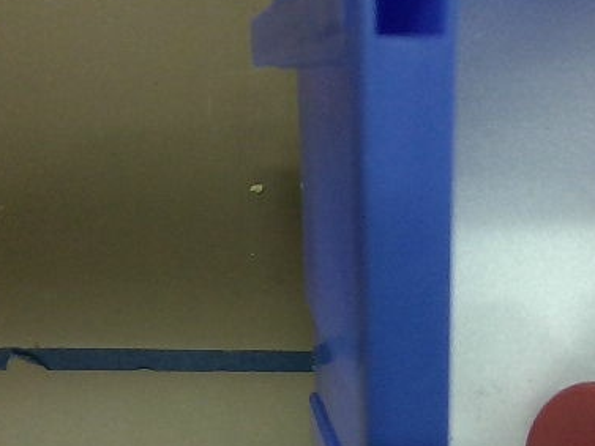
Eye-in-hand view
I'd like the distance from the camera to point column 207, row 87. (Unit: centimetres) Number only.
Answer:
29.0
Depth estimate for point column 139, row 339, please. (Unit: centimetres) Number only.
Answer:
30.9
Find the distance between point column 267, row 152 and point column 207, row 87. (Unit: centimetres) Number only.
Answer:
3.4
